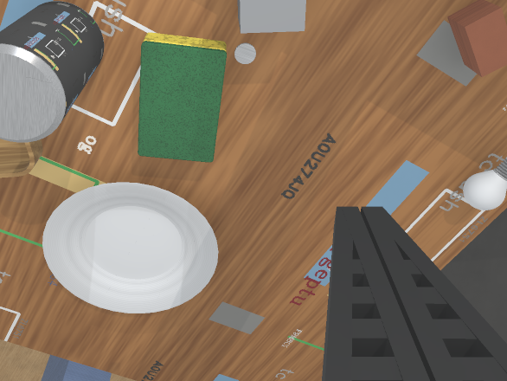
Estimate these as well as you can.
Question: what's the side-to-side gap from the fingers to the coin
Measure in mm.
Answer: 18 millimetres to the left

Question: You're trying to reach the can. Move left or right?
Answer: left

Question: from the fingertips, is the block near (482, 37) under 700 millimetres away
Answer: yes

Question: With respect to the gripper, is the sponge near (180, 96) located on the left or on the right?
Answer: left

